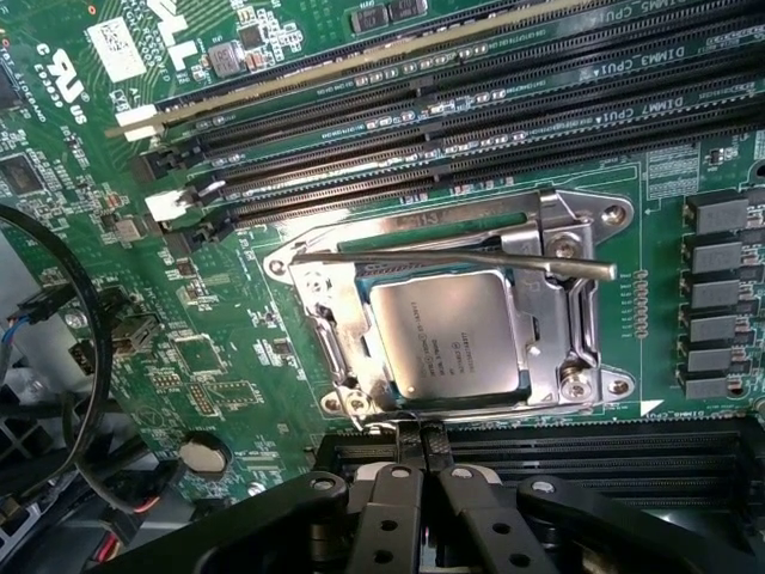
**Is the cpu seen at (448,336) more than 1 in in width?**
Yes

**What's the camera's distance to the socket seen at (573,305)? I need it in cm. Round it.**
13 cm from the camera.

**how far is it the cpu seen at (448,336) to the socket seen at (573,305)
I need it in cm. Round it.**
Roughly 3 cm.

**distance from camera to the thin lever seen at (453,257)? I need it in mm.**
Roughly 126 mm from the viewpoint.

